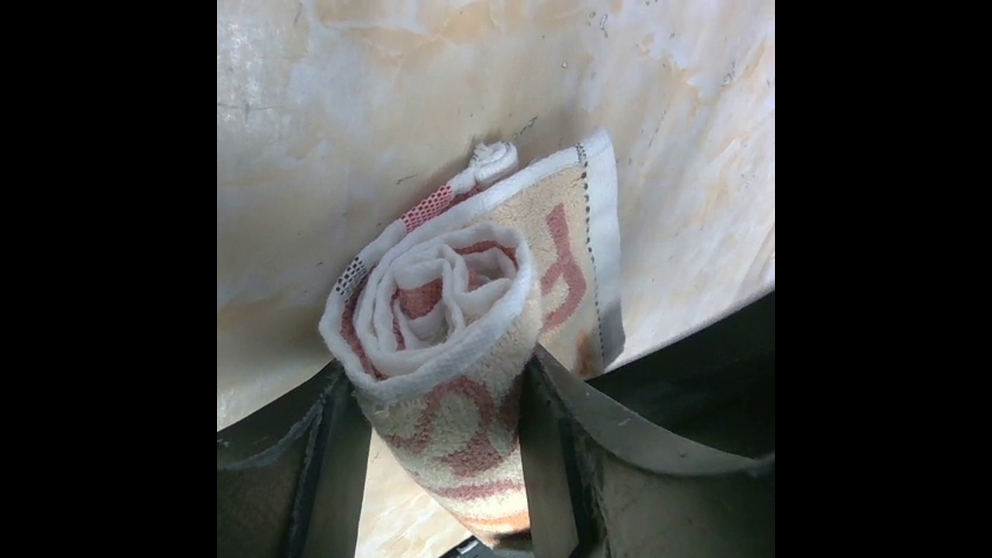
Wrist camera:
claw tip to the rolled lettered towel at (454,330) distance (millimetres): 34
